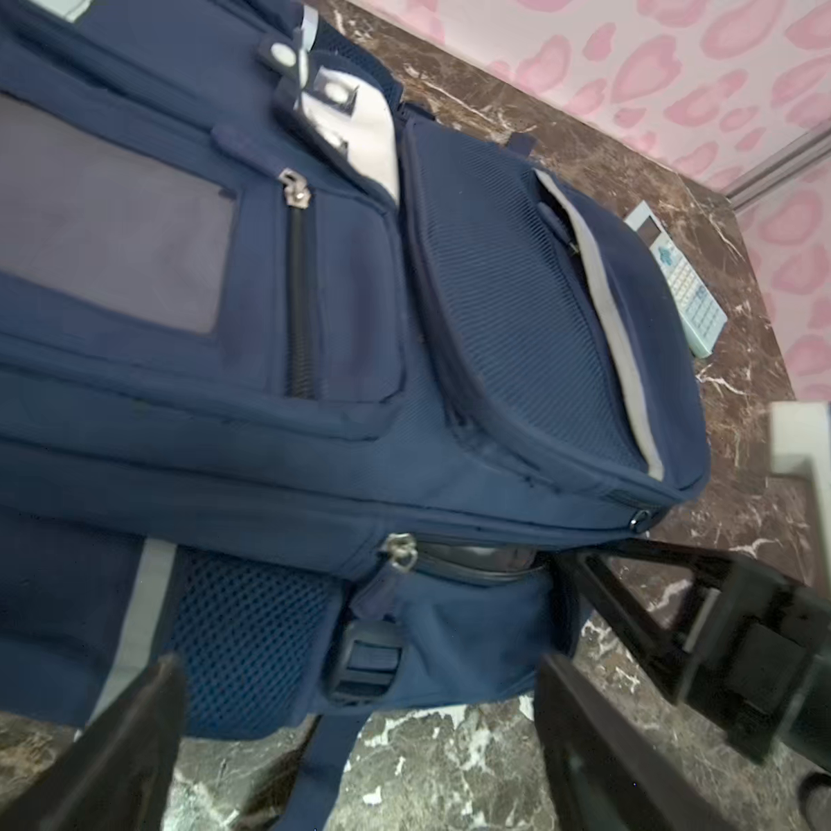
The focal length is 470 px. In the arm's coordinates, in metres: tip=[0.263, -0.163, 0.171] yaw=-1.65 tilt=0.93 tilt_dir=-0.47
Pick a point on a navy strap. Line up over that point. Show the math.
Navy strap: pixel (334, 734)
Going straight down, the gripper lands at: (246, 646)
Gap right in the image ≈ 0.063 m
Gap up in the image ≈ -0.043 m
Image right, in the arm's axes = (cos(yaw), sin(yaw)) = (cos(-1.65), sin(-1.65)) = (-0.079, -0.997)
Image up, in the arm's axes = (-sin(yaw), cos(yaw)) = (0.997, -0.079)
Move = gap right × image right + gap up × image up = 0.063 × (-0.079, -0.997) + (-0.043) × (0.997, -0.079) = (-0.048, -0.059) m
New position = tip + move = (0.263, -0.163) + (-0.048, -0.059) = (0.215, -0.222) m
Length of the move = √((-0.048)² + (-0.059)²) = 0.076 m
Lined up to begin with (within 0.02 m)? 0.076 ≥ 0.02, so no
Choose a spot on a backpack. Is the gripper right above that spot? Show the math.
Backpack: pixel (126, 289)
Going straight down, the gripper lands at: (246, 646)
Gap right in the image ≈ -0.058 m
Gap up in the image ≈ 0.098 m
Image right, in the arm's axes = (cos(yaw), sin(yaw)) = (cos(-1.65), sin(-1.65)) = (-0.079, -0.997)
Image up, in the arm's axes = (-sin(yaw), cos(yaw)) = (0.997, -0.079)
Move = gap right × image right + gap up × image up = -0.058 × (-0.079, -0.997) + 0.098 × (0.997, -0.079) = (0.102, 0.050) m
New position = tip + move = (0.263, -0.163) + (0.102, 0.050) = (0.365, -0.113) m
Length of the move = √(0.102² + 0.050²) = 0.114 m
Lined up (within 0.02 m)? 0.114 ≥ 0.02, so no
